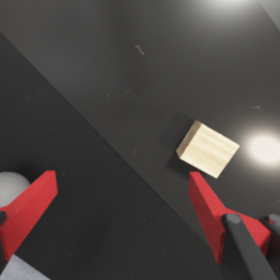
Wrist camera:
How far back from the lens is the block near (206, 149)? Report lengths in cm. Answer in JSON.
Answer:
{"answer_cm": 22.3}
How far back from the lens is point (178, 130)? Report lengths in cm. Answer in JSON.
Answer:
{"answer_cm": 24.5}
How far back from the lens is point (38, 93)? Report lengths in cm. Answer in JSON.
Answer:
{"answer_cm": 23.6}
How far back from the lens is point (37, 67)? Report lengths in cm. Answer in JSON.
Answer:
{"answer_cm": 22.7}
How far back from the lens is point (17, 9)? Report lengths in cm. Answer in JSON.
Answer:
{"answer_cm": 21.2}
